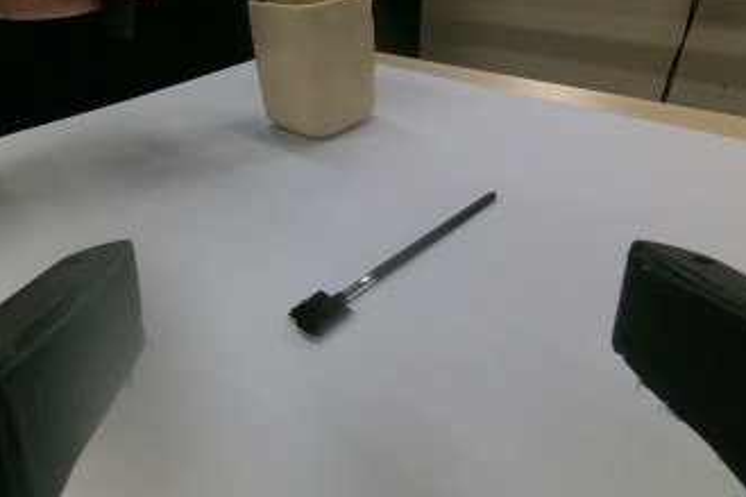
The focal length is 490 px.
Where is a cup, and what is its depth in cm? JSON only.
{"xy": [314, 60], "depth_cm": 38.0}
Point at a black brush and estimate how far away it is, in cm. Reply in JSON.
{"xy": [397, 259], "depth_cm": 27.5}
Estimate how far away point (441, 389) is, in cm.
20.4
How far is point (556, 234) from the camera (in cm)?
28.1
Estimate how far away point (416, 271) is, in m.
0.267
